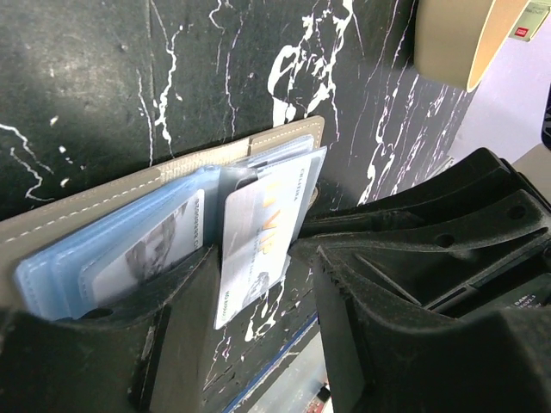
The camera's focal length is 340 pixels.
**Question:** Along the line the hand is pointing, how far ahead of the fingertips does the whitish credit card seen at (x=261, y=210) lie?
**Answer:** 1.3 cm

